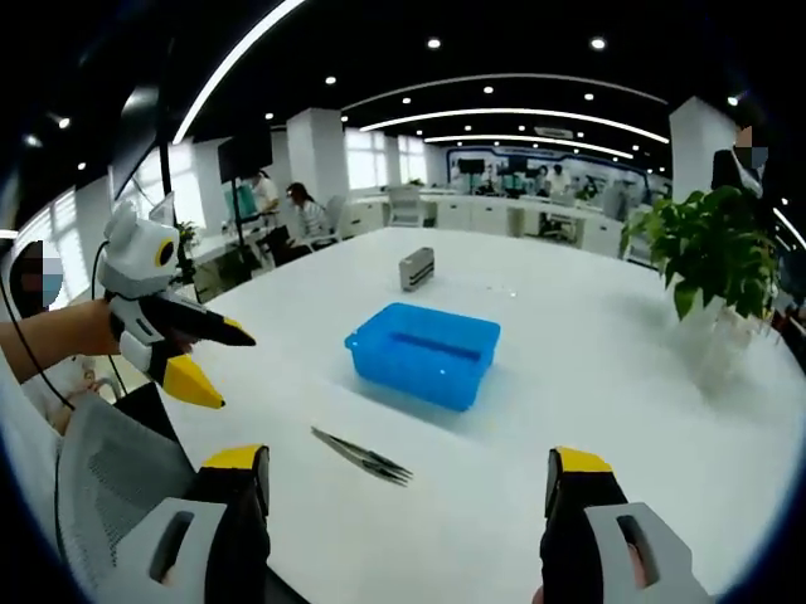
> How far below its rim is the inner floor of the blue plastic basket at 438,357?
4.9 cm.
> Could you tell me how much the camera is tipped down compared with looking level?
26 degrees.
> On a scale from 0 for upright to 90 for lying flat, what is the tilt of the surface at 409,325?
11 degrees.
